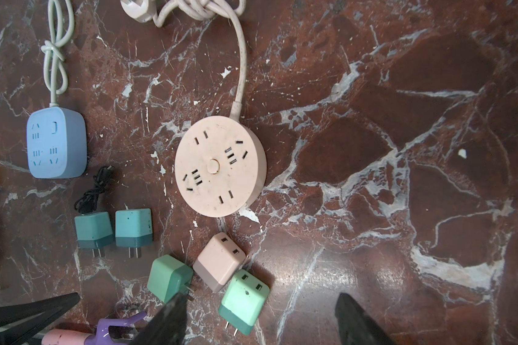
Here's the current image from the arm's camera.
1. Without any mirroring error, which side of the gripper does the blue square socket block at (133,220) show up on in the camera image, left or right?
left
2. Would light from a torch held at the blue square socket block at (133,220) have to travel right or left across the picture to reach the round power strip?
right
